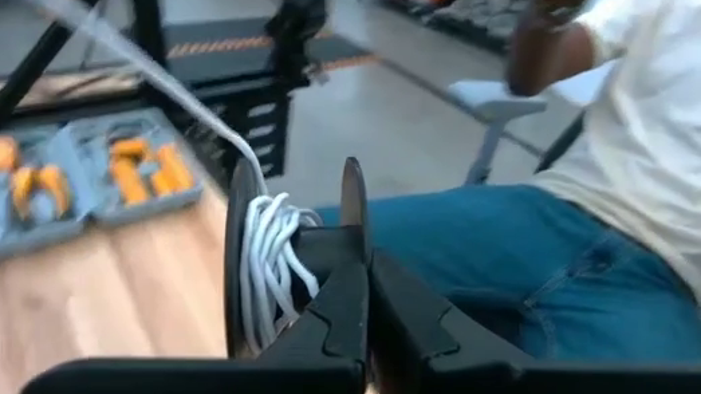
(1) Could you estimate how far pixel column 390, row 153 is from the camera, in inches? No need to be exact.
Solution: Pixel column 390, row 153 sits about 81 in away.
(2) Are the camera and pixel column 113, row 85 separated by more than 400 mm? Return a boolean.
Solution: true
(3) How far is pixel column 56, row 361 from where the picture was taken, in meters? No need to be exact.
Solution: 0.34 m.
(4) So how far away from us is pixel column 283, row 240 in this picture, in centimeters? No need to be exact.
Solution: That's 12 cm.
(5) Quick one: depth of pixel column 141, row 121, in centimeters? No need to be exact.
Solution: 60 cm.
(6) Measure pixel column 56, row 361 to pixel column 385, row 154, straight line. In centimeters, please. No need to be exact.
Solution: I'd say 178 cm.
